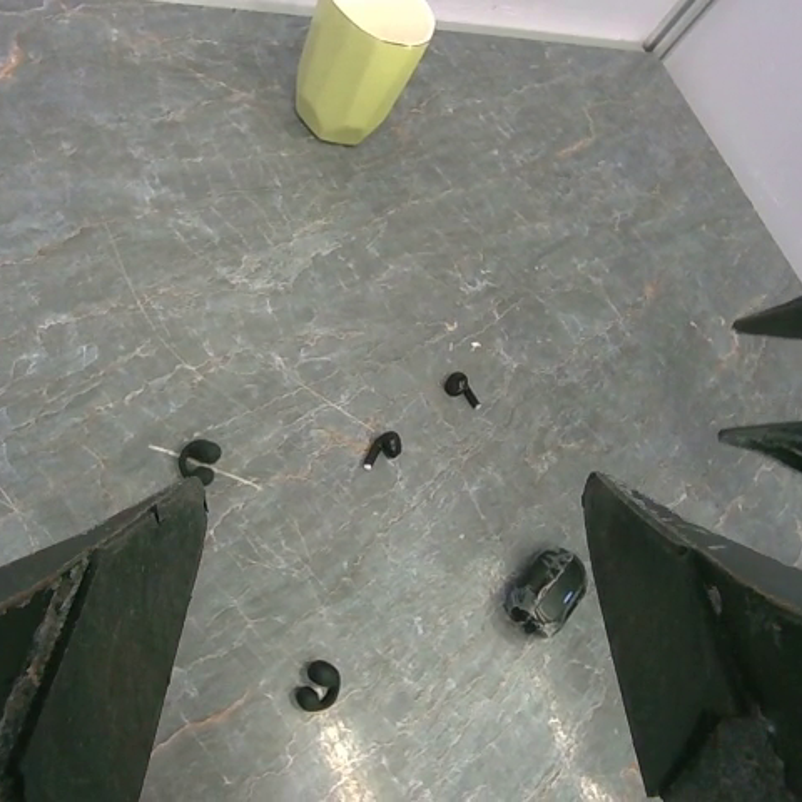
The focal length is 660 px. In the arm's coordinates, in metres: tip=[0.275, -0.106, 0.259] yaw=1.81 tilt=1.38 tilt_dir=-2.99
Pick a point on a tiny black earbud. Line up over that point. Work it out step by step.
Tiny black earbud: pixel (388, 443)
Going straight down, the gripper lands at: (221, 637)
Error right in the image ~ 0.094 m
Error up in the image ~ 0.127 m
Image right, in the arm's axes = (cos(yaw), sin(yaw)) = (cos(1.81), sin(1.81)) = (-0.237, 0.972)
Image up, in the arm's axes = (-sin(yaw), cos(yaw)) = (-0.972, -0.237)
Move = error right * image right + error up * image up = 0.094 * (-0.237, 0.972) + 0.127 * (-0.972, -0.237) = (-0.146, 0.061) m
Goal = tip + move = (0.275, -0.106) + (-0.146, 0.061) = (0.129, -0.045) m
Length of the move = sqrt((-0.146)**2 + 0.061**2) = 0.158 m
Lined up before moving (within 0.02 m)? 0.158 >= 0.02, so no
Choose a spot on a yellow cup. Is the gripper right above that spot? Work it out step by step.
Yellow cup: pixel (363, 50)
Going straight down, the gripper lands at: (221, 637)
Error right in the image ~ 0.035 m
Error up in the image ~ 0.372 m
Image right, in the arm's axes = (cos(yaw), sin(yaw)) = (cos(1.81), sin(1.81)) = (-0.237, 0.972)
Image up, in the arm's axes = (-sin(yaw), cos(yaw)) = (-0.972, -0.237)
Move = error right * image right + error up * image up = 0.035 * (-0.237, 0.972) + 0.372 * (-0.972, -0.237) = (-0.370, -0.054) m
Goal = tip + move = (0.275, -0.106) + (-0.370, -0.054) = (-0.095, -0.160) m
Length of the move = sqrt((-0.370)**2 + (-0.054)**2) = 0.374 m
Lined up (within 0.02 m)? 0.374 >= 0.02, so no
